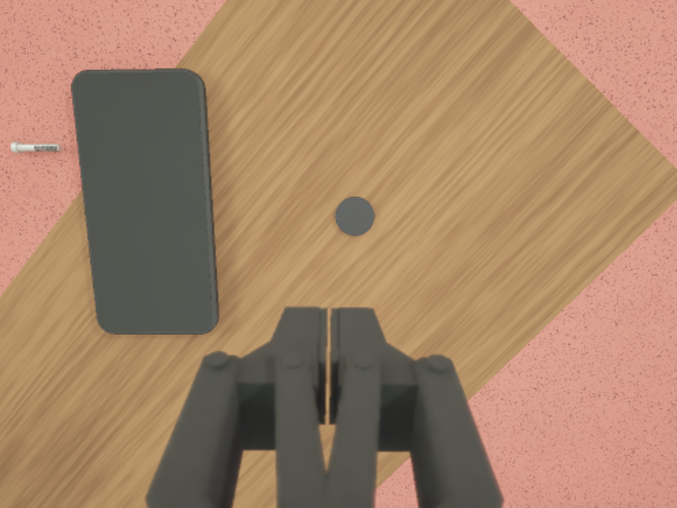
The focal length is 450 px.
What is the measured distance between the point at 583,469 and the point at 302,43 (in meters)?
0.29

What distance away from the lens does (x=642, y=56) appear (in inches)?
9.11

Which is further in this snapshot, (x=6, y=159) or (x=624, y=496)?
(x=624, y=496)

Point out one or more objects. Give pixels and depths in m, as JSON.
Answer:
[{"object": "phone", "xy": [148, 200], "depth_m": 0.243}, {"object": "coin", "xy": [354, 216], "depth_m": 0.247}, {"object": "bolt", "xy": [34, 148], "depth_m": 0.243}]

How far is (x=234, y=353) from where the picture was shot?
10.46 inches

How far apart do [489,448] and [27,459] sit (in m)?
0.29

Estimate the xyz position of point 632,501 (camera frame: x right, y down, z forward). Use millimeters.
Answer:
(180, 152, 276)

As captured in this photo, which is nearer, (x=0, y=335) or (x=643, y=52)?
(x=643, y=52)

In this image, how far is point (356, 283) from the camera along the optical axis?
0.841ft

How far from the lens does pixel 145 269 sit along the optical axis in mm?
250

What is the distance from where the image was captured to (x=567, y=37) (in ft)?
0.76

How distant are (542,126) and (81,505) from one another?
1.172ft

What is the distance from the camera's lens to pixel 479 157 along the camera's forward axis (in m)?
0.24

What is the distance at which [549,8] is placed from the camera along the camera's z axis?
0.23 metres

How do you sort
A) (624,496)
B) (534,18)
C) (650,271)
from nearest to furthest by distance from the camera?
(534,18), (650,271), (624,496)

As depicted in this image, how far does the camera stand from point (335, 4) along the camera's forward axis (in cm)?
23.1

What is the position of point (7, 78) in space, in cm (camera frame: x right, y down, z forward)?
(-17.7, -9.3, 24.2)

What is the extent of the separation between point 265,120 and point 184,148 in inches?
1.75
